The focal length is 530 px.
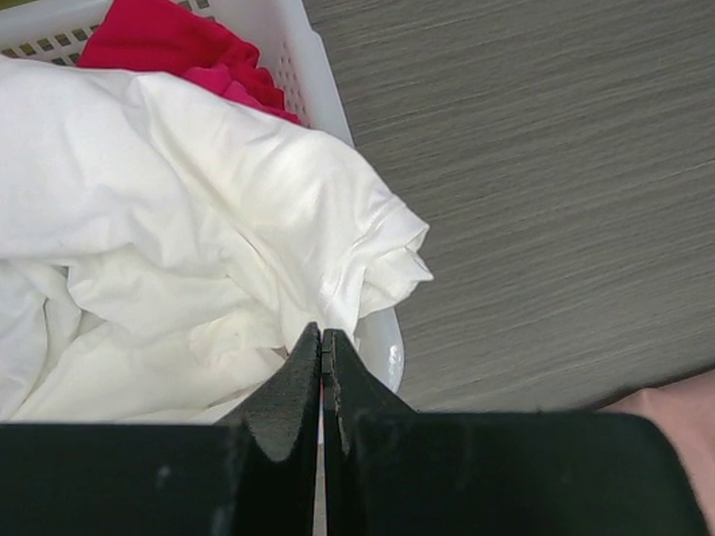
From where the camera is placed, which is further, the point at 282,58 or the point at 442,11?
the point at 442,11

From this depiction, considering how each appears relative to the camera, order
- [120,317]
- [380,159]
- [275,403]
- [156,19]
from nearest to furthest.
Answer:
[275,403] < [120,317] < [156,19] < [380,159]

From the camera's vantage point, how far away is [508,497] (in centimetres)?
3.2

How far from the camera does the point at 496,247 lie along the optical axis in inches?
14.37

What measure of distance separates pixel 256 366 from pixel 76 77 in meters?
0.160

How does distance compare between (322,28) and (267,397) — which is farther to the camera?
(322,28)

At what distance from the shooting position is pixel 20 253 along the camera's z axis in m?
0.201

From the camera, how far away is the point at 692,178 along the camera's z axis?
0.375 m

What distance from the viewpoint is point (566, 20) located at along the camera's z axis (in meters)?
0.396

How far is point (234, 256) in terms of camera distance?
0.796ft

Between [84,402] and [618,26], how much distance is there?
43.2cm

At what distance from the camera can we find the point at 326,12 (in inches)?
15.63

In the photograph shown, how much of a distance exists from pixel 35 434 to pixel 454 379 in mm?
333

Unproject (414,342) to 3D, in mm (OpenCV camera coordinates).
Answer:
(37, 50, 353)

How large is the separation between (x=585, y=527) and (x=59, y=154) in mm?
233

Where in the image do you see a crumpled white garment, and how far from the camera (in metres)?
(147, 217), 0.215 metres

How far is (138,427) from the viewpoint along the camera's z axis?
0.034 meters

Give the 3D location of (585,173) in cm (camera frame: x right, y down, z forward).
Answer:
(15.9, -6.6, 37.5)
